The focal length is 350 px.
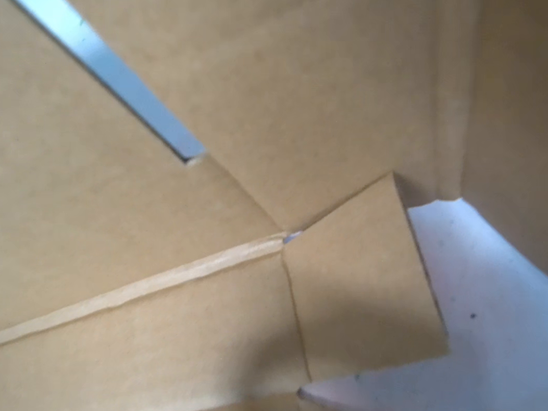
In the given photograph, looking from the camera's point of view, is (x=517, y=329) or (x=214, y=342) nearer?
(x=517, y=329)

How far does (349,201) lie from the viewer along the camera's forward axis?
0.352 ft

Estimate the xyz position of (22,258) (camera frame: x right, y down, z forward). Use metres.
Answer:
(-0.082, 0.017, 0.114)

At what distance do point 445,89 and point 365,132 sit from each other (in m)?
0.018

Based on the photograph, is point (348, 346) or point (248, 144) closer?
point (248, 144)

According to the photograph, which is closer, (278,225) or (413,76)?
(413,76)

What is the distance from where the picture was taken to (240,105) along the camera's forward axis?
0.075 metres

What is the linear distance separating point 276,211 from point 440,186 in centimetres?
5.1

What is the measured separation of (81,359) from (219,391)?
0.228 feet

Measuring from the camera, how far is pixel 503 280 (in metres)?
0.101

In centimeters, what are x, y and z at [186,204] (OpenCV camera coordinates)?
(-2.5, 0.0, 10.3)

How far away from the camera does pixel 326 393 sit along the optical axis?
0.348ft

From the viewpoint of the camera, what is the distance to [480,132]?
8.2cm

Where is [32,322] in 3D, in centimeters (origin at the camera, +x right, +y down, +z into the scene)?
(-11.2, 5.1, 15.8)

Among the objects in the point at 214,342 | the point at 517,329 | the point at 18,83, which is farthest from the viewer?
the point at 214,342

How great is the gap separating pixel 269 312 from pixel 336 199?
4.3cm

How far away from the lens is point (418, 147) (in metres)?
0.094

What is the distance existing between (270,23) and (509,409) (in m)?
0.105

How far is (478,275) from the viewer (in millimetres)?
104

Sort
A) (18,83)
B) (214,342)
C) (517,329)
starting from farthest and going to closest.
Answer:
(214,342) > (517,329) > (18,83)

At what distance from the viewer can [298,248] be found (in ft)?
0.391

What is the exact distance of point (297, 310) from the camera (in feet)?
0.380
